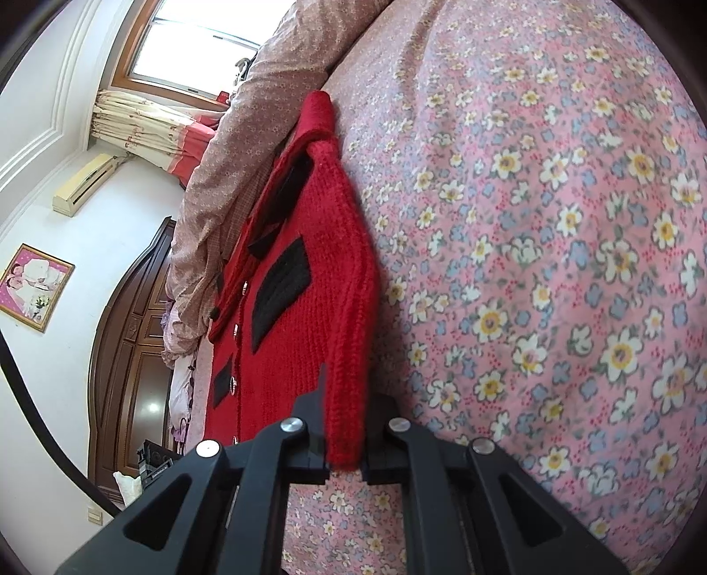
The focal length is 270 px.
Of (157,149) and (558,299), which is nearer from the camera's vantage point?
(558,299)

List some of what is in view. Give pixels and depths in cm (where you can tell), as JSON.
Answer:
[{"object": "cardigan", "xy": [301, 287]}, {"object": "brown quilt", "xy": [221, 177], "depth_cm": 50.5}]

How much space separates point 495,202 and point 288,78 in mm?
523

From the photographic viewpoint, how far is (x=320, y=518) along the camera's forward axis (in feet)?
0.425

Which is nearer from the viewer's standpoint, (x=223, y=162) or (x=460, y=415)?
(x=460, y=415)

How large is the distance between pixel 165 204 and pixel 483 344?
2772 mm

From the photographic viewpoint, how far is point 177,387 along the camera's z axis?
0.954m

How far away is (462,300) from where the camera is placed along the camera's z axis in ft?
0.313

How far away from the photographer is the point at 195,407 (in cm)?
68.6

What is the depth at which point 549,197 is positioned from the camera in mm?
66

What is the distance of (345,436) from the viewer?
78mm

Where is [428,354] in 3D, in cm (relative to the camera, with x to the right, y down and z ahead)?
(3.5, 2.2, 10.6)

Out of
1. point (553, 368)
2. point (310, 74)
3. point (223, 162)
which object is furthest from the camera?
point (223, 162)

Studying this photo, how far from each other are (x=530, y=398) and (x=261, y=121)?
583 mm

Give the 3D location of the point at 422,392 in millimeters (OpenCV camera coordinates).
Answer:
(33, 38, 104)

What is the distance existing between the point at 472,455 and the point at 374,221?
5.25 inches

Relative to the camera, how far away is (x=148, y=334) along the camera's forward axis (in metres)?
1.333

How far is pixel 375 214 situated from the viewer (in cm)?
15.7
